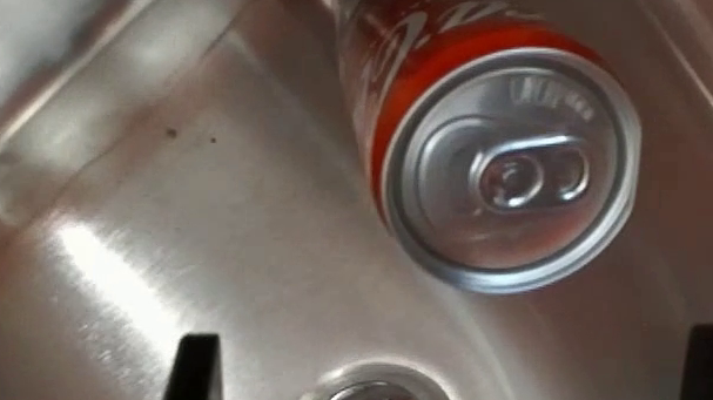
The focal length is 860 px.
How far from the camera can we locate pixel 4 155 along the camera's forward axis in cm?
26.5

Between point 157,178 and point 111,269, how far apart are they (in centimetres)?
3.7

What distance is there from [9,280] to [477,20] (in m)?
0.182

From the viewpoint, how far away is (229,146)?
0.903ft

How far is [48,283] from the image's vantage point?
0.285 meters

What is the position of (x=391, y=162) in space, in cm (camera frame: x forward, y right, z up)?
(17.8, 0.7, 0.7)

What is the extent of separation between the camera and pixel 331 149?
11.05 inches

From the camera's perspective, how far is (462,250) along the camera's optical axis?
186 mm

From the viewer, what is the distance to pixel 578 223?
7.32 inches

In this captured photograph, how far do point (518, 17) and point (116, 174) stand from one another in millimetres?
142

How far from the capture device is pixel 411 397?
32.6cm

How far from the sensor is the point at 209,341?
0.479 feet

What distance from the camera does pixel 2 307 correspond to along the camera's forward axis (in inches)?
11.23

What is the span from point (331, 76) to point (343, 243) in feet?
0.192

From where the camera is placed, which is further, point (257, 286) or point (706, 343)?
point (257, 286)

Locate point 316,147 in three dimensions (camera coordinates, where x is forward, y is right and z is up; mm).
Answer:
(280, -13, 17)

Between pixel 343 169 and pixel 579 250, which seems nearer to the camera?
pixel 579 250

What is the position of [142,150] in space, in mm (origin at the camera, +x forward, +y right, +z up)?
(272, -68, 16)

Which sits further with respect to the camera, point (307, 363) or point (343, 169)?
point (307, 363)

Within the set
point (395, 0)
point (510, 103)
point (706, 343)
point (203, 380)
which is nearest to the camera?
point (203, 380)

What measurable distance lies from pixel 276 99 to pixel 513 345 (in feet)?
0.419

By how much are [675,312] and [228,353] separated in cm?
15.9

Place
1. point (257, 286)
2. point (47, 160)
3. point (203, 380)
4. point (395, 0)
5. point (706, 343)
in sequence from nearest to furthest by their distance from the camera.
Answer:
point (203, 380), point (706, 343), point (395, 0), point (47, 160), point (257, 286)
